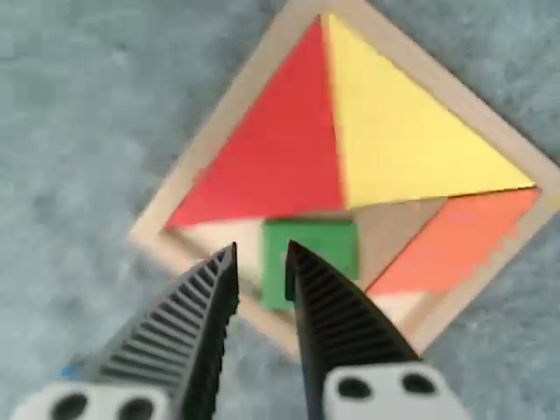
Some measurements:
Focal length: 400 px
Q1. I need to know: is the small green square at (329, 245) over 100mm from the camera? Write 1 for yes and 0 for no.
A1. 1

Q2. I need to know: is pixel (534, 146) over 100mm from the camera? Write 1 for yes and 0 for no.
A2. 1

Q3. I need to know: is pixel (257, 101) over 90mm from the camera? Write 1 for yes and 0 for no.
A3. 1

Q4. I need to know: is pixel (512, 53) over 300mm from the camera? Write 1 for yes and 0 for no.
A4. 0

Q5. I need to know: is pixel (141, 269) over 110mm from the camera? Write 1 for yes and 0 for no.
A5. 1

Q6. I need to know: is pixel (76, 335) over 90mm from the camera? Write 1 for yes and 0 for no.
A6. 1

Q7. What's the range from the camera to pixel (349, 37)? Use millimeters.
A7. 137mm

